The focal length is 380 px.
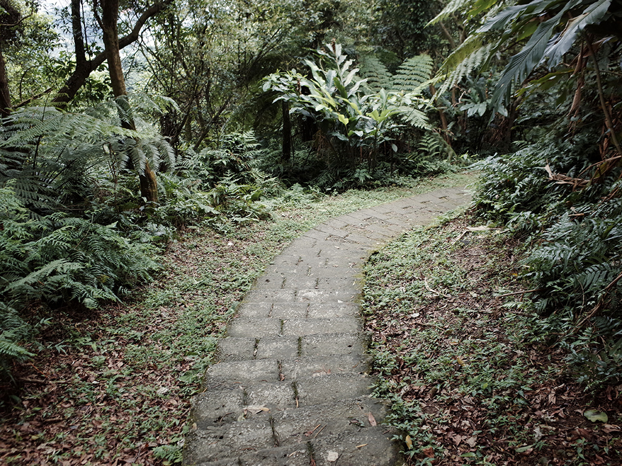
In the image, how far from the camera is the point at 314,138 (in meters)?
6.49

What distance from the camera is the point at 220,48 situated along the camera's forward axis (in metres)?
5.60

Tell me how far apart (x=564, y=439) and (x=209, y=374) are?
1.56 meters

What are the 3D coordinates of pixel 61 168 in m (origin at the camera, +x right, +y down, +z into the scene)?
(-2.05, -0.53, 3.12)

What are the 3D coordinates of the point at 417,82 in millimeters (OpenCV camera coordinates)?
(1891, -2667, 6754)

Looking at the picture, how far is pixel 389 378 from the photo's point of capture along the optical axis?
189cm

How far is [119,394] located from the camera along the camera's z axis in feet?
6.24

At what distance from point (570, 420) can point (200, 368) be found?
5.61 ft

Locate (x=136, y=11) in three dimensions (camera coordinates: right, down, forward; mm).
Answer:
(-2291, -2915, 5012)

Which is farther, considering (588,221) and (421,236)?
(421,236)

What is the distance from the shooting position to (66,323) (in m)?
2.34

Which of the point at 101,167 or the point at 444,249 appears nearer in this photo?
the point at 444,249

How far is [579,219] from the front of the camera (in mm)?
2428

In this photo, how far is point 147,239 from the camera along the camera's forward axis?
132 inches

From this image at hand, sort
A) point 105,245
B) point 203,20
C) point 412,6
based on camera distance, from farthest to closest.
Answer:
point 412,6
point 203,20
point 105,245

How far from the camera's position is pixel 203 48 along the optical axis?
211 inches

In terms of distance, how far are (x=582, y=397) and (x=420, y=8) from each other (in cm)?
780

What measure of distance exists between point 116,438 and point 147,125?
273 cm

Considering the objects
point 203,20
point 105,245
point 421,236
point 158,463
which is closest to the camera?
point 158,463

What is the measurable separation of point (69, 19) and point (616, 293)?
5821 mm

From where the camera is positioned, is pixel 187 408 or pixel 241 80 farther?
pixel 241 80

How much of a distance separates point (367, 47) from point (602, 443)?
7.22 meters

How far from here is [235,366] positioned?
2014 millimetres
